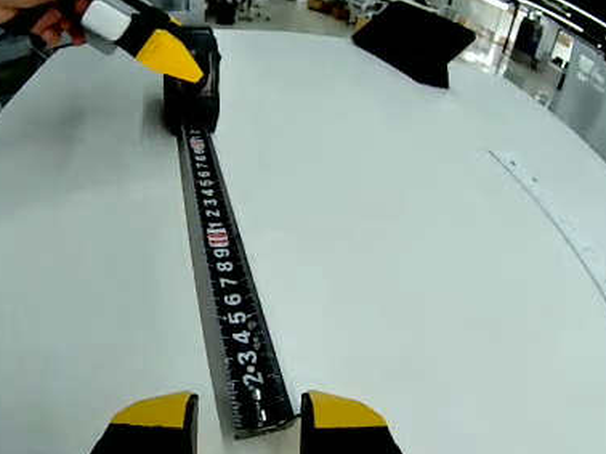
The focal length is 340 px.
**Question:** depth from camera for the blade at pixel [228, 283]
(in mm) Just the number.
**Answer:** 157

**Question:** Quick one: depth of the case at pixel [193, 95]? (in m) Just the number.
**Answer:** 0.247

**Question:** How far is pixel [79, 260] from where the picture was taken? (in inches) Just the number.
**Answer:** 6.2

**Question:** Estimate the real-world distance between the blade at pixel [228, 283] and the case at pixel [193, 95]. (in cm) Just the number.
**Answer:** 16.8

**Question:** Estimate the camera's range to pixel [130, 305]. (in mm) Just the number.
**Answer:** 149

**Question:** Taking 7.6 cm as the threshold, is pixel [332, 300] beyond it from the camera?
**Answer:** Yes

